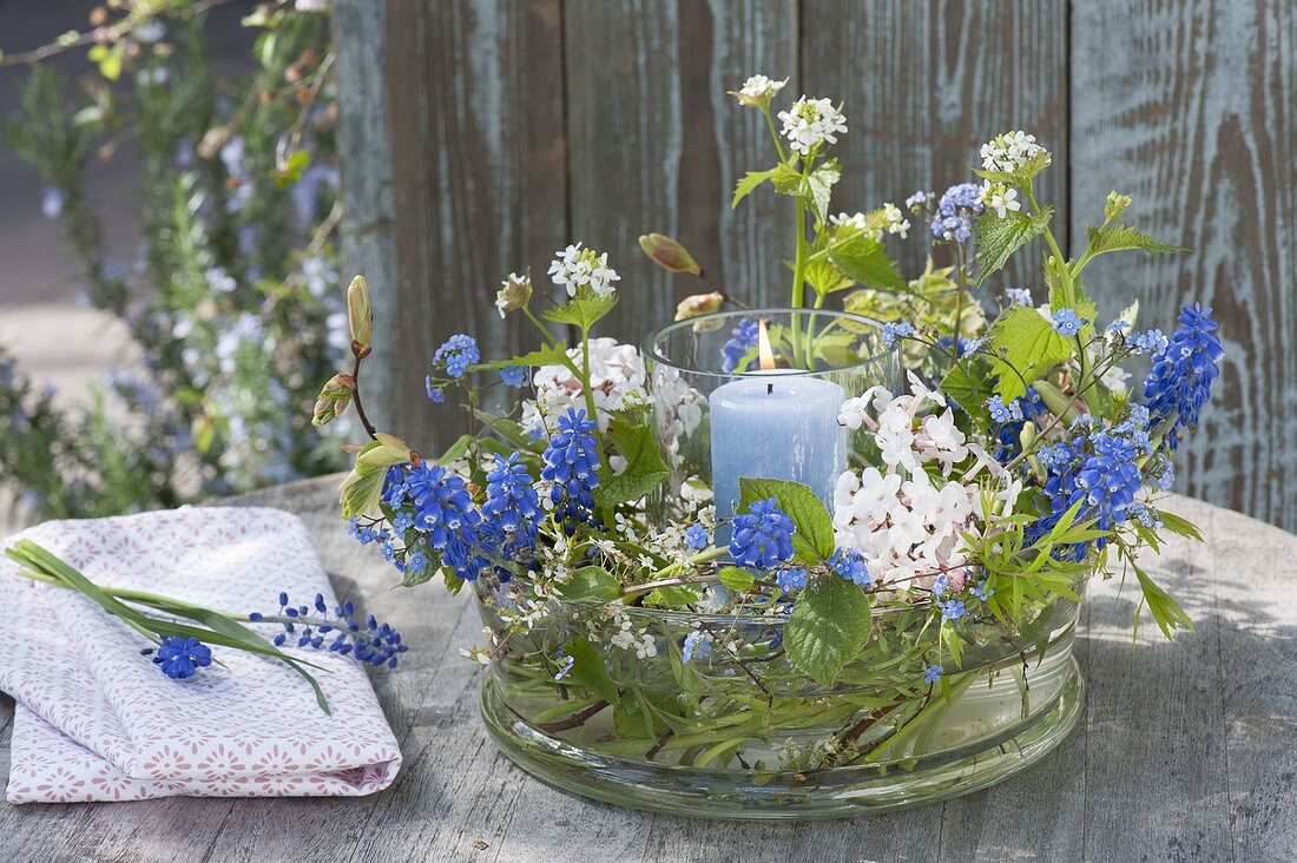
(1) Along its longest axis, how long is the grape hyacinth flower at (336, 631)?
Solution: Roughly 0.079 m
(2) How far back from the lens is the white flower cluster at (906, 489)?
Solution: Roughly 0.913 m
(3) I'm curious how wide the white flower cluster at (906, 489) is.
Solution: Roughly 0.076 m
(4) For a 0.041 m opening, is the blue muscari flower at (1184, 373) narrow enough? True or false?
Solution: True
(5) Tell me if the glass cylinder vase at (761, 400) would slide into a 0.21 m opening without touching the sides. True or false?
Solution: True
(6) Can u tell how long the blue muscari flower at (1184, 373) is
Solution: Roughly 0.063 m
